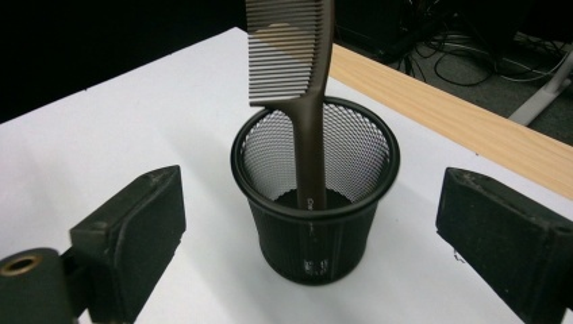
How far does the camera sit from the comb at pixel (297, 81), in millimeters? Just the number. 107
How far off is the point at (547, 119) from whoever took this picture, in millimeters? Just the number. 1199
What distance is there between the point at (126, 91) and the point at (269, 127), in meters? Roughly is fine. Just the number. 0.29
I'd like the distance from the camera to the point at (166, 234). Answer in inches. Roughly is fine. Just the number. 3
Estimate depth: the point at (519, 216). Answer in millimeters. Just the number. 66
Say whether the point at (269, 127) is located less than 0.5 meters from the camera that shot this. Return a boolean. True
